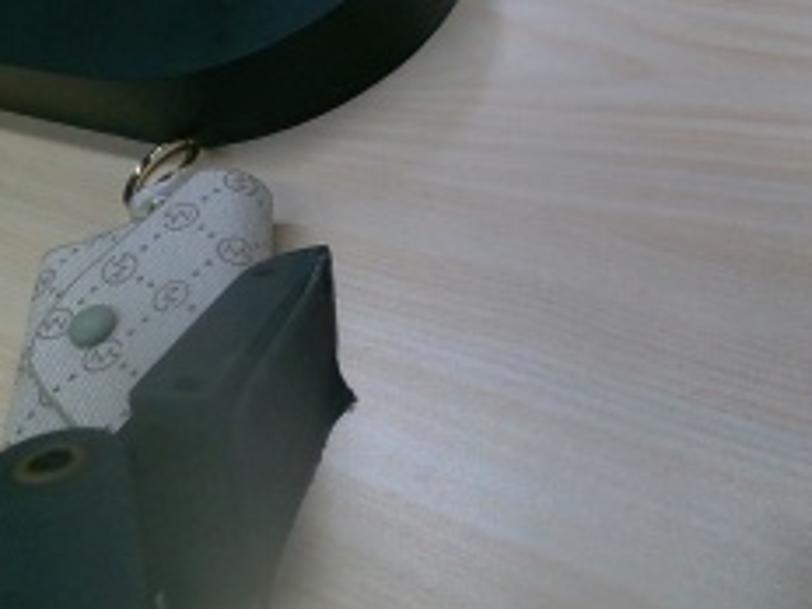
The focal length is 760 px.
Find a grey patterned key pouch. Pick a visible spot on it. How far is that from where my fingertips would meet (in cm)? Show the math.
Where the fingertips would meet: pixel (573, 292), depth ≈ 11.2 cm
Grey patterned key pouch: pixel (131, 281), depth ≈ 17.5 cm
Ahead = object depth − fingertip depth = 17.5 − 11.2 = 6.3 cm
Right of the fingertips ≈ -9.7 cm
Down from the fingertips ≈ 0.1 cm
Straight-line distance = √(ahead² + right² + down²) = √(6.3² + (-9.7)² + 0.1²) = 11.6 cm
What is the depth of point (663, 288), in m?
0.173
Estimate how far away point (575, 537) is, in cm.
14.6
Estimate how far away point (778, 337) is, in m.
0.160
